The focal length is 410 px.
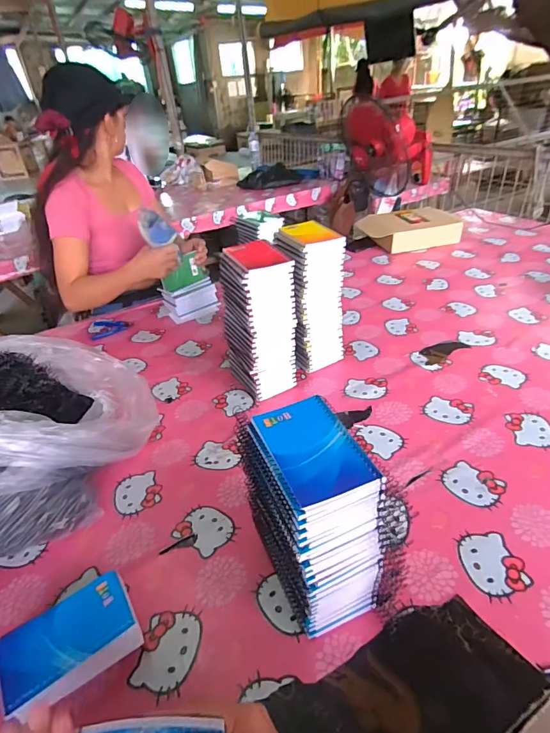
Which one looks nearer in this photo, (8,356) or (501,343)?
(8,356)

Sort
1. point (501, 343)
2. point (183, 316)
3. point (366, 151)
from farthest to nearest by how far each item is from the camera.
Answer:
point (366, 151), point (183, 316), point (501, 343)

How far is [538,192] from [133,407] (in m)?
1.702

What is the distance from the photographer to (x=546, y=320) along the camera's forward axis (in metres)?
1.001

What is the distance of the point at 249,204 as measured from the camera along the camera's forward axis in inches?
93.54

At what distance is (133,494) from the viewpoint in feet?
2.192

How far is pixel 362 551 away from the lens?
1.338ft

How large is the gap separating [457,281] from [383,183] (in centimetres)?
124.1

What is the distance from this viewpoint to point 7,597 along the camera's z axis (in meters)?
0.548

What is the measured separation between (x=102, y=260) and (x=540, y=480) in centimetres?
118.1

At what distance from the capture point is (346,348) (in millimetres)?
971

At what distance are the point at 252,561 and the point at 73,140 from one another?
1097 mm

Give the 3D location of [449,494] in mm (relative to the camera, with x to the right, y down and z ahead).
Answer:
(259, 189, 612)

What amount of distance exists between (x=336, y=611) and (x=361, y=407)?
39.0cm

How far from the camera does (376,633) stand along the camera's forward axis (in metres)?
0.470

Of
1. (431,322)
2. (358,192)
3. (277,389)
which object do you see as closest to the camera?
(277,389)

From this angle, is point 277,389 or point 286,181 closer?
point 277,389

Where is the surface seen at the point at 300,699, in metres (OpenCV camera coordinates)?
(0.026, 0.344, 0.426)

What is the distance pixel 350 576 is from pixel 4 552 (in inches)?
19.13

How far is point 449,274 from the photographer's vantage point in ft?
4.129

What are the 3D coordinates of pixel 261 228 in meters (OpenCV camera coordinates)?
(-0.037, -0.394, 1.174)

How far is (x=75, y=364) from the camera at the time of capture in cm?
78.9

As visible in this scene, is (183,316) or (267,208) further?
(267,208)
